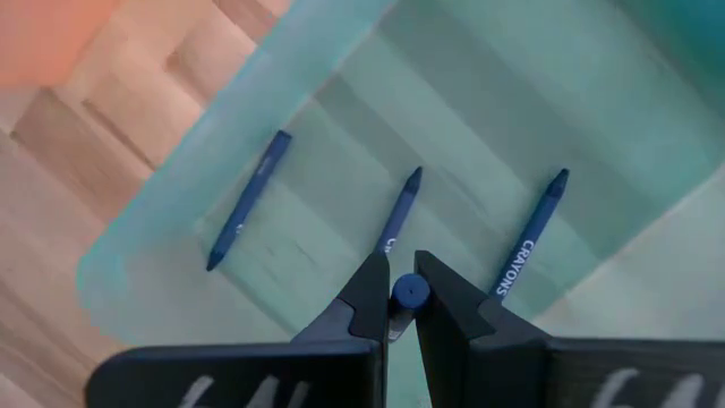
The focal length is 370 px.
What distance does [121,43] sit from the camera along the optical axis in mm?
191

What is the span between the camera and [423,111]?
0.604ft

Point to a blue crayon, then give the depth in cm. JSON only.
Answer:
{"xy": [409, 291], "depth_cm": 8.6}

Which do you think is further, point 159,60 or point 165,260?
point 165,260

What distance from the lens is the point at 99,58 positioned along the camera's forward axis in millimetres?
193

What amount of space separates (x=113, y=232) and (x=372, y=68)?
17.5 cm

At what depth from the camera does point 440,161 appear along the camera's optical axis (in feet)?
0.618

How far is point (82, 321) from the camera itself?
22.5cm

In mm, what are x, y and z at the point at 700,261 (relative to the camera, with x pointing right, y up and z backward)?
(171, -29, -187)

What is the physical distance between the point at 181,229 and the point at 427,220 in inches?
5.48

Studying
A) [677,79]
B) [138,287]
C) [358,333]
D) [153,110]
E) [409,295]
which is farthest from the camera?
[138,287]

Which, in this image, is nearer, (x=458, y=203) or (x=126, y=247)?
(x=458, y=203)

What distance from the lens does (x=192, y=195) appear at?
0.669 feet

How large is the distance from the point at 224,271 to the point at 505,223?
0.522 ft

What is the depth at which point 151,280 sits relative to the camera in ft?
0.709

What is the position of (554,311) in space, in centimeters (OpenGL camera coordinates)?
(10.1, -5.8, -19.9)

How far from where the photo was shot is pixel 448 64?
0.179 m

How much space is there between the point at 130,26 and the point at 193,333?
17.5 cm
